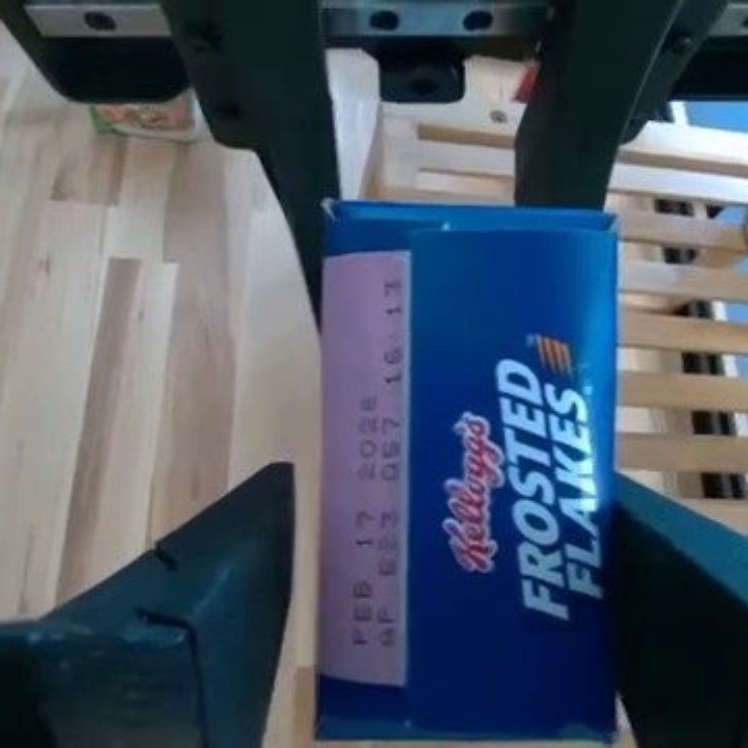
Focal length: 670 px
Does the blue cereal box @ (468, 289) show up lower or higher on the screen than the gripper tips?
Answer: higher
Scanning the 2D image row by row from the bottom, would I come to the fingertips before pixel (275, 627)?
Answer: no
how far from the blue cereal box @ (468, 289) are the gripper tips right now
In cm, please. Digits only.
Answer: 3.7
